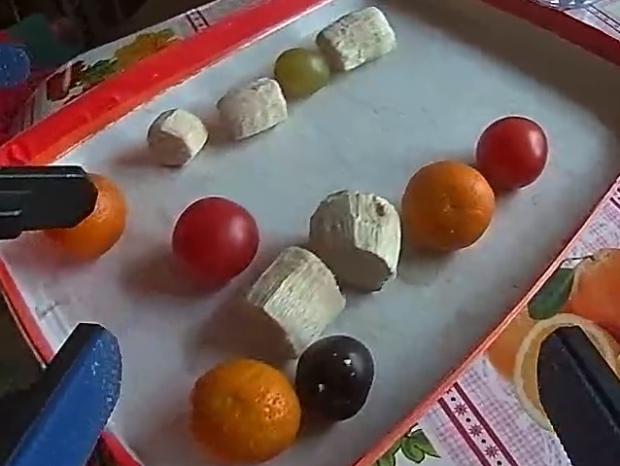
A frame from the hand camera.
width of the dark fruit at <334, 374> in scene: 2.4 centimetres
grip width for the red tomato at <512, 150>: 3.1 centimetres
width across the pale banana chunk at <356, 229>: 3.3 centimetres
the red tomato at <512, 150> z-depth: 24.5 centimetres
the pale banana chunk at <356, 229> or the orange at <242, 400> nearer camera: The orange
